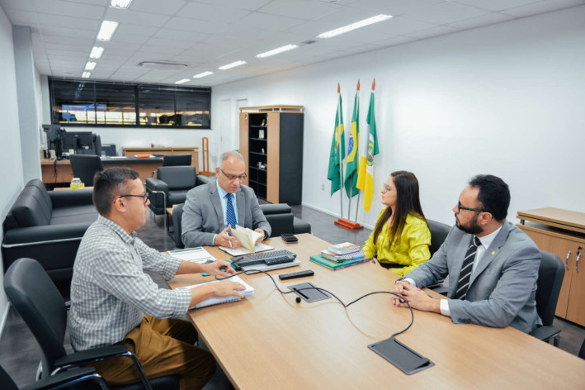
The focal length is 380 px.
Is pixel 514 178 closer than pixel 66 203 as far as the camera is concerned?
Yes

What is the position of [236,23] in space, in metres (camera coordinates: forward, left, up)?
(4.51, 0.67, 2.05)

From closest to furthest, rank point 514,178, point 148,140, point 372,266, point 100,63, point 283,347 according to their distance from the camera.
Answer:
point 283,347, point 372,266, point 514,178, point 100,63, point 148,140

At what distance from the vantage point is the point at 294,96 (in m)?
7.95

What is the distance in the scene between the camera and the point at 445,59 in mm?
4767

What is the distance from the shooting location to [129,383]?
5.10ft

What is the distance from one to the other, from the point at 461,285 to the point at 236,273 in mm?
1205

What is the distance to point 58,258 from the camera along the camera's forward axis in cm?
344

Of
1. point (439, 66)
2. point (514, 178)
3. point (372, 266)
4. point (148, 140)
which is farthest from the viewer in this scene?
point (148, 140)

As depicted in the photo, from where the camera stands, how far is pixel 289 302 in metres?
1.80

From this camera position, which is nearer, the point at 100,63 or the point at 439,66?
the point at 439,66

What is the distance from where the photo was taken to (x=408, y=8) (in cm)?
371

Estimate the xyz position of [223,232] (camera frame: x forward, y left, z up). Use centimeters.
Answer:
(259, 48, -26)

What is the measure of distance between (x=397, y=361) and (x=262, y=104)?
8.46m

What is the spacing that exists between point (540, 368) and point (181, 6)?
4.16 metres

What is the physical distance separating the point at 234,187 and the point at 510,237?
1.82 metres

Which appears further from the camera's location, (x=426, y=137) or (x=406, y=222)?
(x=426, y=137)

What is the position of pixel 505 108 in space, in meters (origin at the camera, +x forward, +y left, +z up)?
(4.13, -2.34, 0.95)

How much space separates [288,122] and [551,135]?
4.68 meters

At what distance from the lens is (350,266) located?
232 centimetres

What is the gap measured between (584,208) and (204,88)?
36.7 ft

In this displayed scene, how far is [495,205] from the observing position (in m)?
1.81

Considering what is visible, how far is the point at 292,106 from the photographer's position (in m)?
7.49
